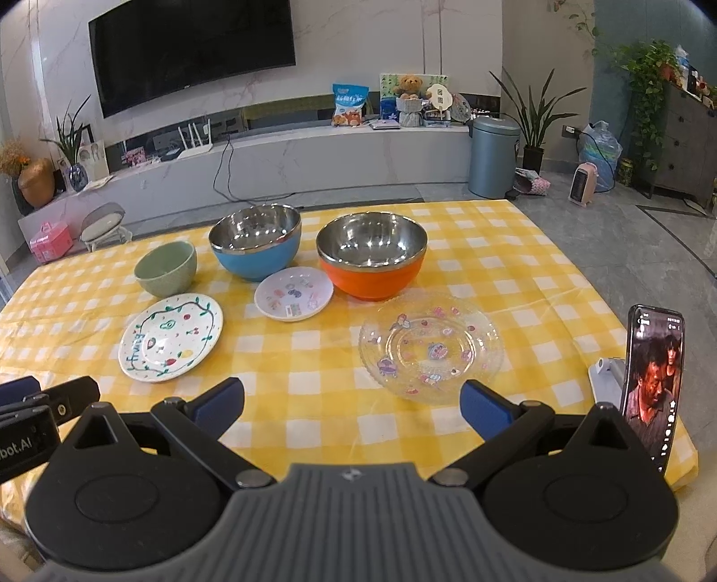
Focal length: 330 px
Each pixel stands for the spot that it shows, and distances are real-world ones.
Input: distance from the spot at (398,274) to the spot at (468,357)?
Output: 0.108m
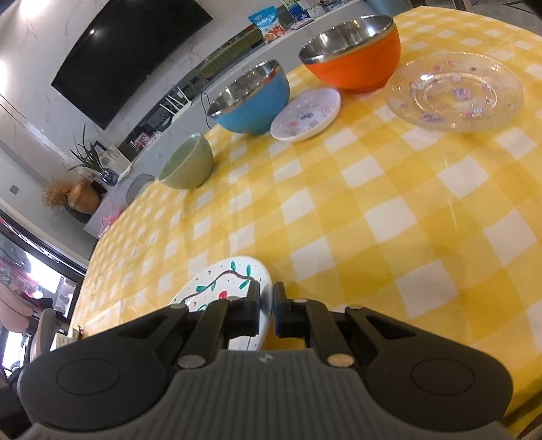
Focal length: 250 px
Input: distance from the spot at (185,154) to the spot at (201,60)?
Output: 1.485m
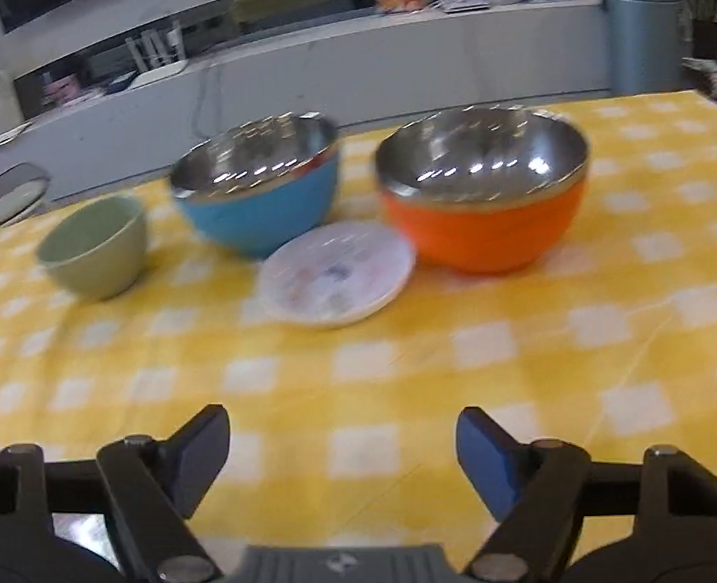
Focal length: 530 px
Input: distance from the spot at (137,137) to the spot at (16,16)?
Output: 0.694m
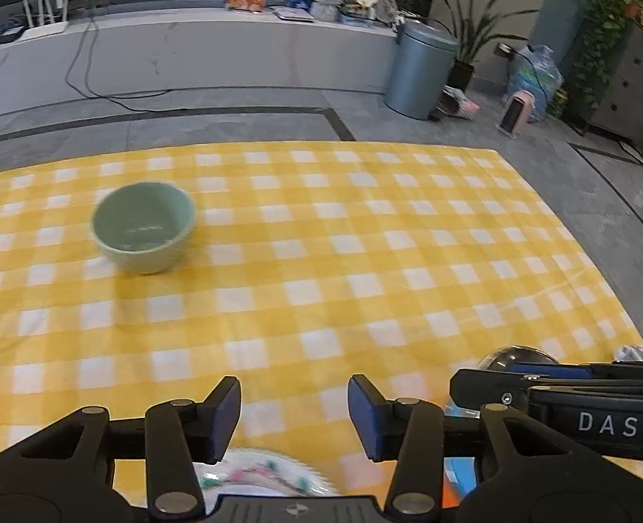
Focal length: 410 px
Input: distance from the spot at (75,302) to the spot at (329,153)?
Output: 0.362m
